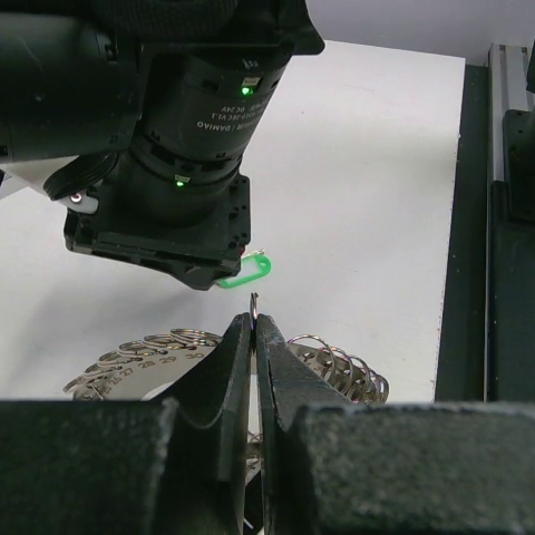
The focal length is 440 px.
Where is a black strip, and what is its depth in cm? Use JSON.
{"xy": [459, 381], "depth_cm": 30.3}
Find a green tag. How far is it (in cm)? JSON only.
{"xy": [263, 264], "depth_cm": 36.7}
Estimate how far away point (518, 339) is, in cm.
31.8
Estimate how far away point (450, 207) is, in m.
0.421
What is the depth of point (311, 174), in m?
0.449
